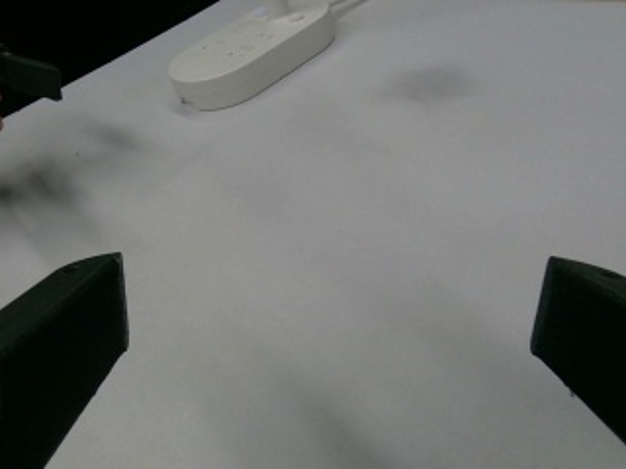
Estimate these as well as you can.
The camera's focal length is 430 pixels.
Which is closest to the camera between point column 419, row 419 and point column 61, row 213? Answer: point column 419, row 419
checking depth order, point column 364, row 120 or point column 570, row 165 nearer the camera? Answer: point column 570, row 165
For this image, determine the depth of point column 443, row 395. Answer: about 17.2 cm
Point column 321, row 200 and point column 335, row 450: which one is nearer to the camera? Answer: point column 335, row 450
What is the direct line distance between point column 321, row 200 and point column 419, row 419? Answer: about 14.1 cm
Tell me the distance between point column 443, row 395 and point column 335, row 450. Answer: about 4.8 cm
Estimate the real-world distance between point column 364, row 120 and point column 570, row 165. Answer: about 13.5 cm
